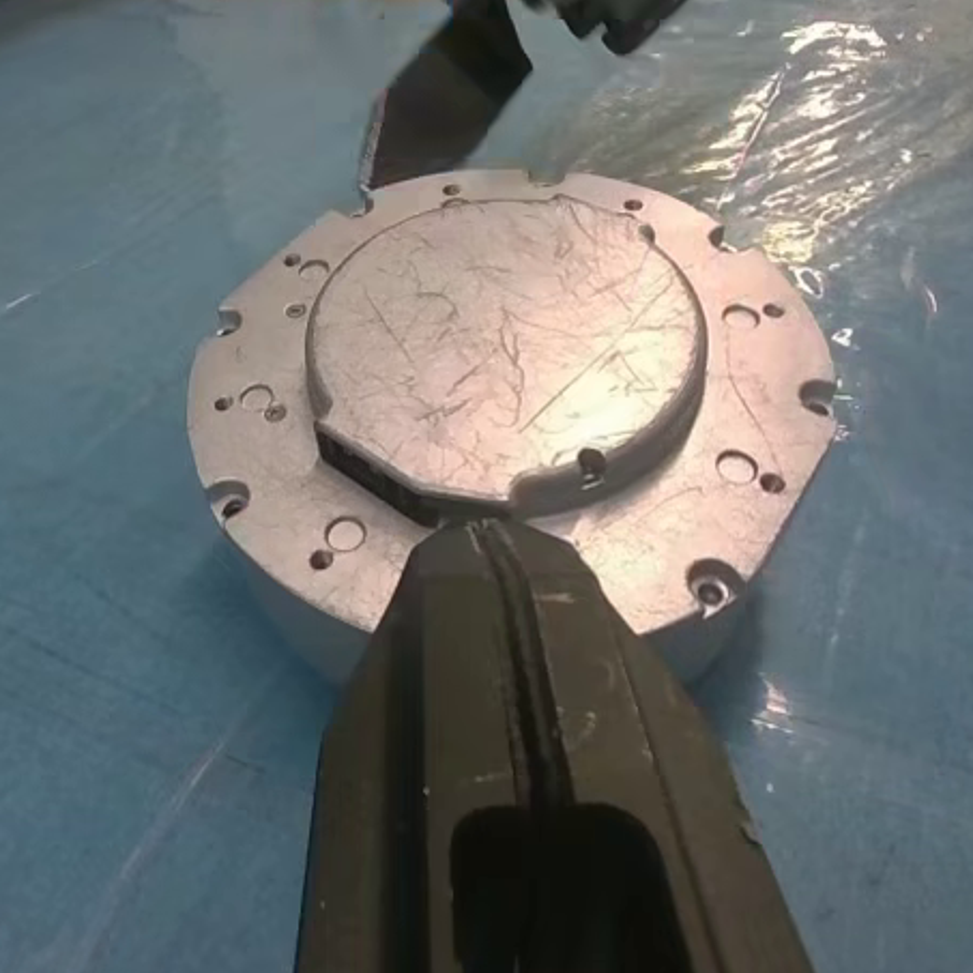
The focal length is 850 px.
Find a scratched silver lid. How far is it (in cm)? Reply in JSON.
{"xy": [553, 357], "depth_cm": 11.8}
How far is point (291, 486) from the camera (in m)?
0.116
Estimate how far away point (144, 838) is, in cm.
11.9
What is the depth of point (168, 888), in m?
0.114
